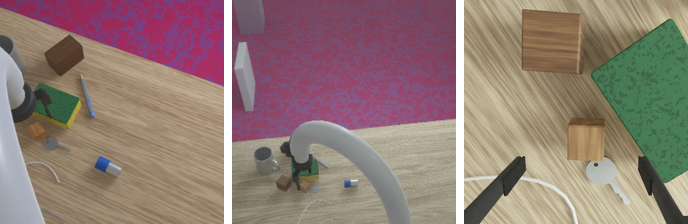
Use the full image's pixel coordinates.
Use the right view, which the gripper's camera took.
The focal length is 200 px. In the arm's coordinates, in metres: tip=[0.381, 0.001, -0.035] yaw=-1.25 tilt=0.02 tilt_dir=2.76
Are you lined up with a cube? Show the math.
Cube: pixel (586, 139)
Where the gripper would land: (584, 148)
Error right in the picture ≈ 0.001 m
Error up in the picture ≈ 0.007 m
Picture right, in the arm's axes = (cos(yaw), sin(yaw)) = (cos(-1.25), sin(-1.25)) = (0.315, -0.949)
Picture up, in the arm's axes = (-sin(yaw), cos(yaw)) = (0.949, 0.315)
Move = error right * picture right + error up * picture up = 0.001 * (0.315, -0.949) + 0.007 * (0.949, 0.315) = (0.007, 0.001) m
Goal = tip + move = (0.381, 0.001) + (0.007, 0.001) = (0.388, 0.002) m
Length of the move = sqrt(0.007^2 + 0.001^2) = 0.007 m
Lined up (within 0.02 m)? 0.007 < 0.02, so yes
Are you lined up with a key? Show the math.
Key: pixel (605, 175)
Where the gripper would land: (584, 148)
Error right in the picture ≈ 0.017 m
Error up in the picture ≈ -0.037 m
Picture right, in the arm's axes = (cos(yaw), sin(yaw)) = (cos(-1.25), sin(-1.25)) = (0.315, -0.949)
Picture up, in the arm's axes = (-sin(yaw), cos(yaw)) = (0.949, 0.315)
Move = error right * picture right + error up * picture up = 0.017 * (0.315, -0.949) + (-0.037) * (0.949, 0.315) = (-0.030, -0.028) m
Goal = tip + move = (0.381, 0.001) + (-0.030, -0.028) = (0.351, -0.027) m
Length of the move = sqrt((-0.030)^2 + (-0.028)^2) = 0.041 m
Lined up (within 0.02 m)? 0.041 >= 0.02, so no
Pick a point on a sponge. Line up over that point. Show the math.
Sponge: pixel (665, 101)
Where the gripper would land: (584, 148)
Error right in the picture ≈ 0.057 m
Error up in the picture ≈ 0.038 m
Picture right, in the arm's axes = (cos(yaw), sin(yaw)) = (cos(-1.25), sin(-1.25)) = (0.315, -0.949)
Picture up, in the arm's axes = (-sin(yaw), cos(yaw)) = (0.949, 0.315)
Move = error right * picture right + error up * picture up = 0.057 * (0.315, -0.949) + 0.038 * (0.949, 0.315) = (0.054, -0.042) m
Goal = tip + move = (0.381, 0.001) + (0.054, -0.042) = (0.435, -0.041) m
Length of the move = sqrt(0.054^2 + (-0.042)^2) = 0.068 m
Lined up before the move (within 0.02 m)? 0.068 >= 0.02, so no
